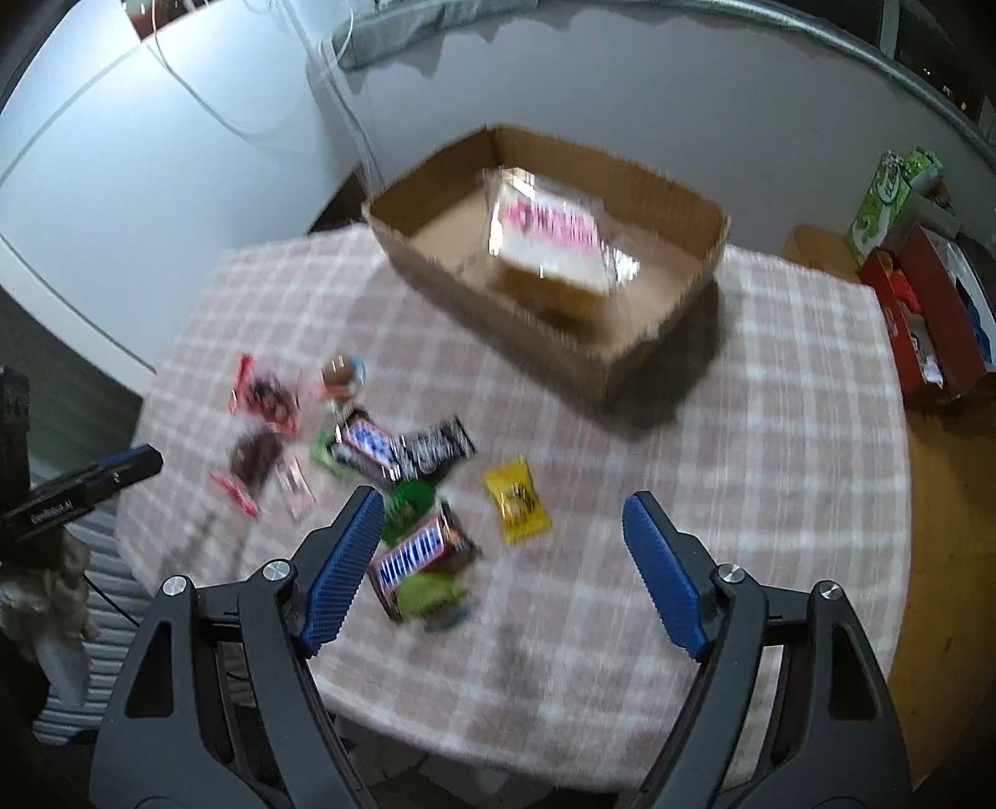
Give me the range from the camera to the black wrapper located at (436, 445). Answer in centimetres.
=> About 23.5 centimetres
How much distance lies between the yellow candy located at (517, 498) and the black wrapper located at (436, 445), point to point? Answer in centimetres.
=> About 6.0 centimetres
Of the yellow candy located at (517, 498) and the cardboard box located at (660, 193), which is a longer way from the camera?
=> The cardboard box
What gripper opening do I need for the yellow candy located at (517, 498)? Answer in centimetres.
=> About 2.6 centimetres
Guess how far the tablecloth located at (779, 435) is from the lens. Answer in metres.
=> About 0.204 metres
